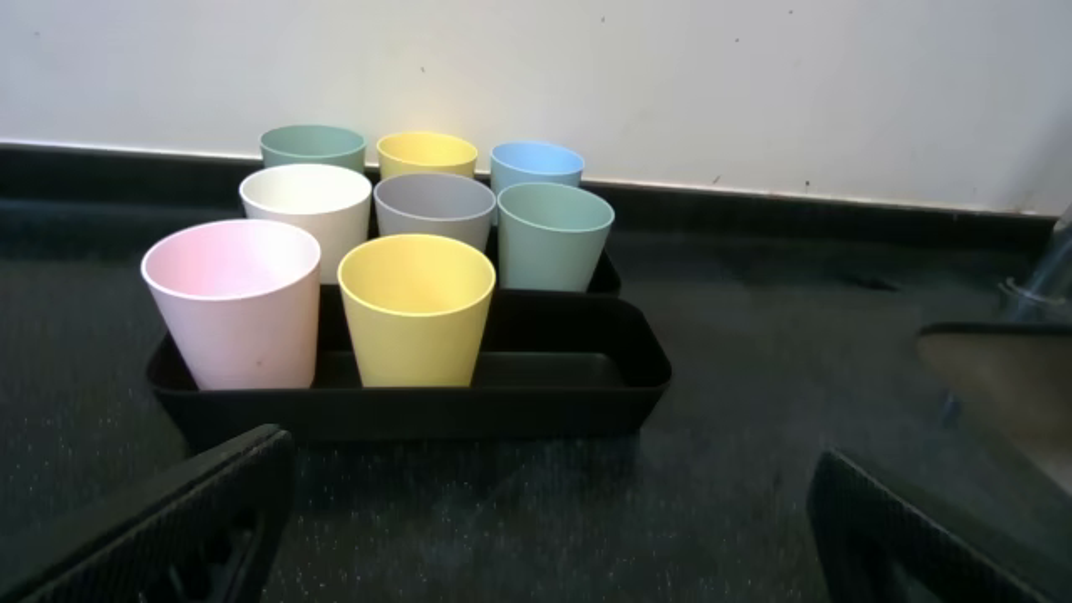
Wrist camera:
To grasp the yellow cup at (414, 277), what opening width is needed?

6.4 cm.

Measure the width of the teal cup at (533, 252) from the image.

6.7 cm.

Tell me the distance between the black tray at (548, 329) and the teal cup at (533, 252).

5.1 cm.

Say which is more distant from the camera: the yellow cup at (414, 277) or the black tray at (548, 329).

The black tray.

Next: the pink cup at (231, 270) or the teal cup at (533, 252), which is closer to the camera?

The pink cup.

